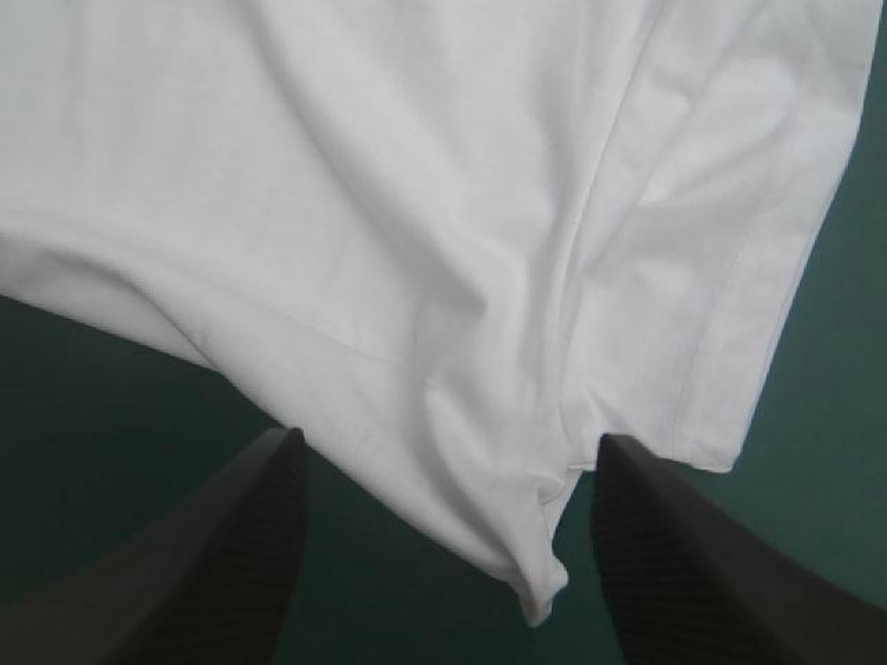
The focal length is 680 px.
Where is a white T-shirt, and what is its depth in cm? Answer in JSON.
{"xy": [476, 236], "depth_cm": 25.6}
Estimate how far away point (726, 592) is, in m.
0.073
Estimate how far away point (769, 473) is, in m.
0.244
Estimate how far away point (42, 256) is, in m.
0.288
